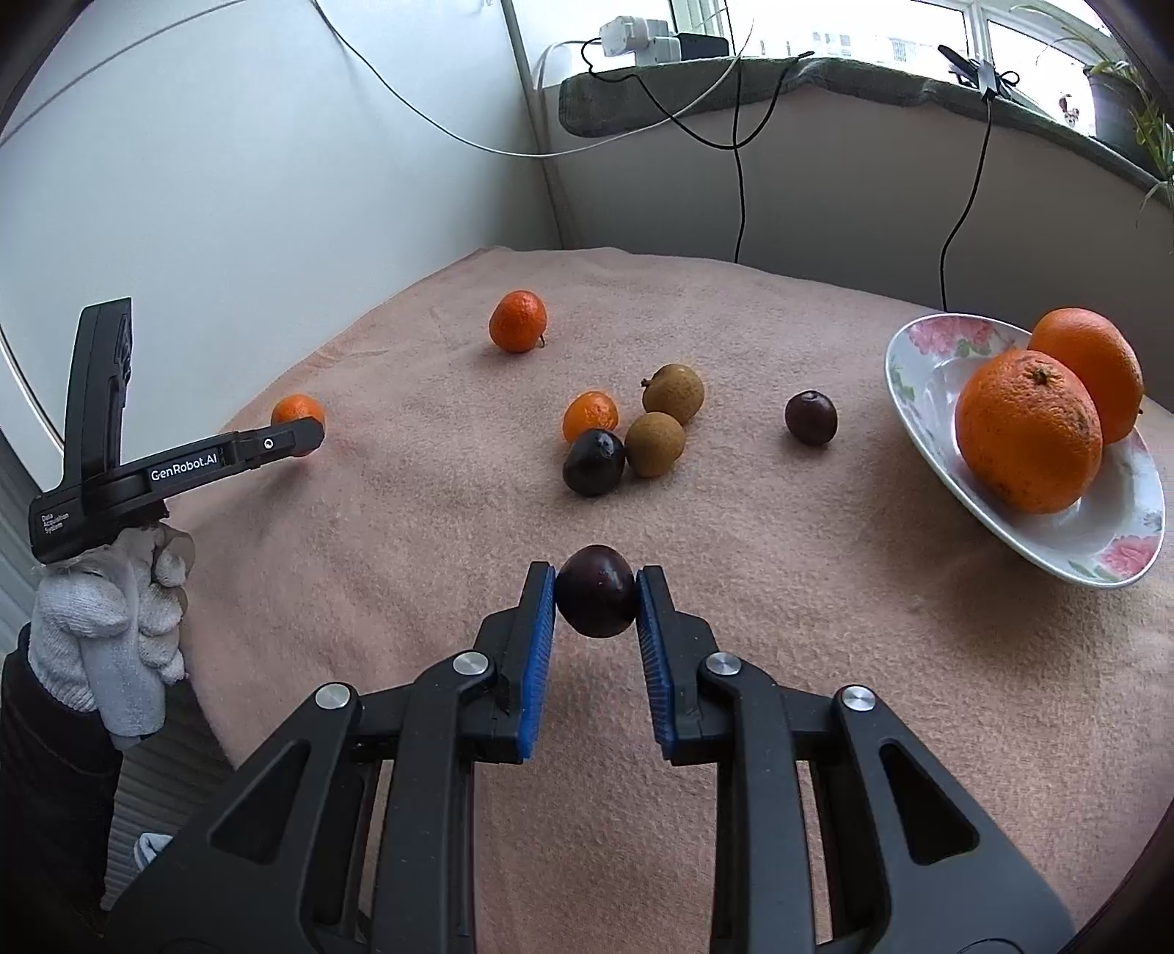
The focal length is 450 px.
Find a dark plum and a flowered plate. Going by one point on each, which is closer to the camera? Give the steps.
Dark plum: pixel (596, 591), depth ≈ 10.6 cm
Flowered plate: pixel (925, 368), depth ≈ 17.7 cm
Compare the depths: 10.6 < 17.7
Closer: dark plum
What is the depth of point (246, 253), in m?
0.266
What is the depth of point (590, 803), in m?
0.102
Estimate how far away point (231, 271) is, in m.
0.261
